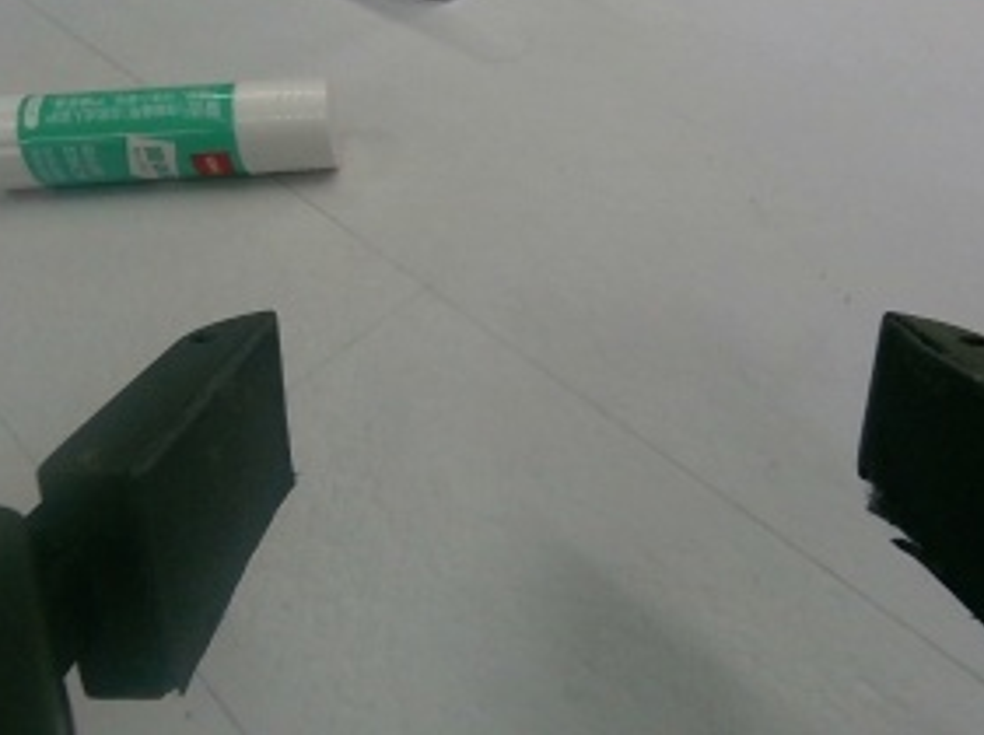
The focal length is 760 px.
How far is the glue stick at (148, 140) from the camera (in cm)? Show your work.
Real size ≈ 2.5 cm
Edges: (145, 87), (151, 178)
Size in the image = √((151 - 145)² + (178 - 87)²) = 91 px
Distance = focal length × real size / size in the image = 760 × 2.5 / 91 = 20.9 cm
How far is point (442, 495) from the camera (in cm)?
15.9
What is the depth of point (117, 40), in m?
0.275
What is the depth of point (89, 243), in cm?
20.6
